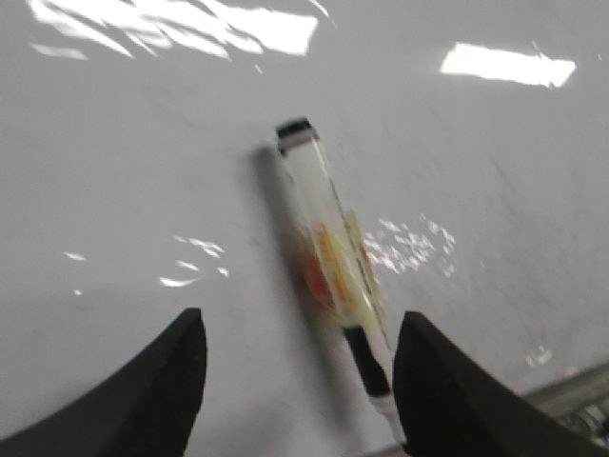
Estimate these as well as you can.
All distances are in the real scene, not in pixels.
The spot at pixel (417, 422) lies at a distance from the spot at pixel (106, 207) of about 4.3 inches.
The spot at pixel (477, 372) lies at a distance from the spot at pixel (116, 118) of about 5.0 inches.
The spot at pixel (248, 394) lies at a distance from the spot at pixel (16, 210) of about 3.7 inches.
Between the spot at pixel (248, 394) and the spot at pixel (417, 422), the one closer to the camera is the spot at pixel (417, 422).
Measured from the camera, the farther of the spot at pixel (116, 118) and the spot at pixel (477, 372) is the spot at pixel (116, 118).
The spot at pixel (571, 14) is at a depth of 11.7 inches.
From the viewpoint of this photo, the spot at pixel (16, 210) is 5.4 inches away.
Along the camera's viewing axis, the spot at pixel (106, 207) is 5.8 inches out.
